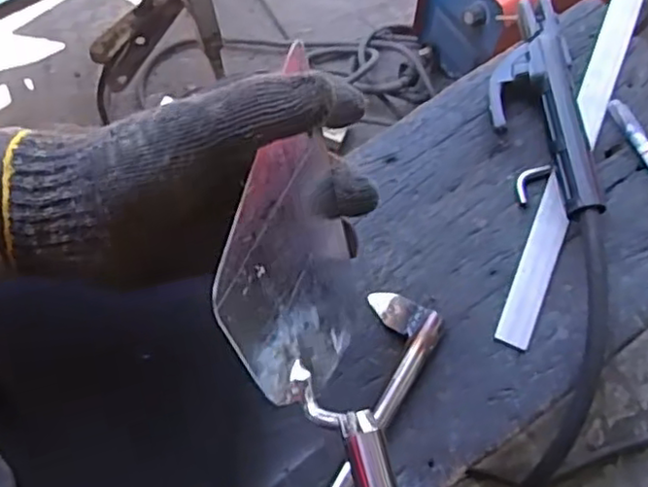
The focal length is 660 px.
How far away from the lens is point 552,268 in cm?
51.5

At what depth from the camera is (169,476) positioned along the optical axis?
0.39 m

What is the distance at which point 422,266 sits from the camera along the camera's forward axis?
51.7 centimetres

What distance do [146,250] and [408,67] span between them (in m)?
0.70

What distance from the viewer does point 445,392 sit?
0.49 meters

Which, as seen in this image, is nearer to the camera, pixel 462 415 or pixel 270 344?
pixel 270 344

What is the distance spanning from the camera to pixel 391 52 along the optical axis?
0.99 metres

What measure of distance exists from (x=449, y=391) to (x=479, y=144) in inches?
7.94

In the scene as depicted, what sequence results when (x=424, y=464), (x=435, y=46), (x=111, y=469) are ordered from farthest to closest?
(x=435, y=46), (x=424, y=464), (x=111, y=469)

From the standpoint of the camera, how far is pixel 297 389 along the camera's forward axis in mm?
313

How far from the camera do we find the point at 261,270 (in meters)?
0.30

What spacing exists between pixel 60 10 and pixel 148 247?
2.851 feet

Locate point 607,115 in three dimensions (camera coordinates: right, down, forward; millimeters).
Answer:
(236, -107, 546)

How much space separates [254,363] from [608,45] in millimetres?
447

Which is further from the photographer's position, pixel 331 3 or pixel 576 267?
pixel 331 3

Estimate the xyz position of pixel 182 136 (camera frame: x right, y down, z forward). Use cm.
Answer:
(-6.1, -4.6, 28.0)

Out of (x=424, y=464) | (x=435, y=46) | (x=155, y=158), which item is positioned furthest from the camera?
(x=435, y=46)

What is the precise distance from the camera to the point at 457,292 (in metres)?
0.51

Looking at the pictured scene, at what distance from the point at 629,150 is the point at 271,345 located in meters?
0.39

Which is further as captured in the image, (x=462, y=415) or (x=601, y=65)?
(x=601, y=65)

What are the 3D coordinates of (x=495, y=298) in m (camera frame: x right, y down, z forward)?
(0.132, 0.042, 0.507)

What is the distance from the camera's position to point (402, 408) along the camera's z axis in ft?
1.60

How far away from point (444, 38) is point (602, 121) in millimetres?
438
